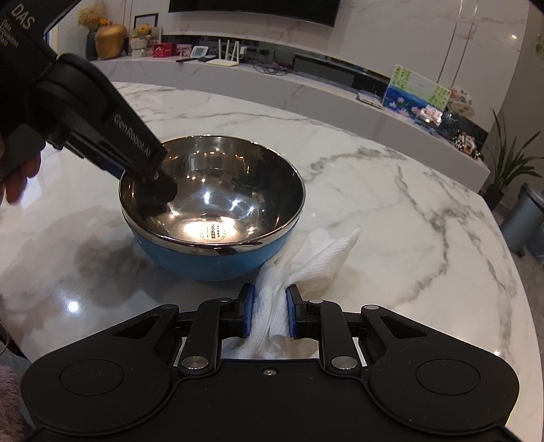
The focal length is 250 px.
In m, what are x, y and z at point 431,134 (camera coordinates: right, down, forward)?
(0.901, -0.531, 1.147)

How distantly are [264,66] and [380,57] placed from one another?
0.739 meters

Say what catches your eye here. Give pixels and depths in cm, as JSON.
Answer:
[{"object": "white paper towel", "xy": [313, 258], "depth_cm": 15.5}]

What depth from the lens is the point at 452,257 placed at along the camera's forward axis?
267 mm

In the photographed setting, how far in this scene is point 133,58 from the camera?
1.484m

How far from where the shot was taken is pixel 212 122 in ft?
1.312

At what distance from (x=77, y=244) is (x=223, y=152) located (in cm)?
15.9

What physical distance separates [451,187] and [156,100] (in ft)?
2.124

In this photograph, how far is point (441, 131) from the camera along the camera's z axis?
1.178 meters

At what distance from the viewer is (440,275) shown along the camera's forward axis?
24.0 centimetres

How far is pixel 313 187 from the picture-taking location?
0.308 metres

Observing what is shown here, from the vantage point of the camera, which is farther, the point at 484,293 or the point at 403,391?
the point at 484,293

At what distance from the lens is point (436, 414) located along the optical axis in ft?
0.109

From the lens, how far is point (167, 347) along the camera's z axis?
0.232 ft

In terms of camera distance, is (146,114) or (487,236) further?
(146,114)

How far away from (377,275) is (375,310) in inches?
5.99

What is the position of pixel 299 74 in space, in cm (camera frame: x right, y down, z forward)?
(18.2, -99.1, 141.6)

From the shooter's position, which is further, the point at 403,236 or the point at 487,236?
the point at 487,236
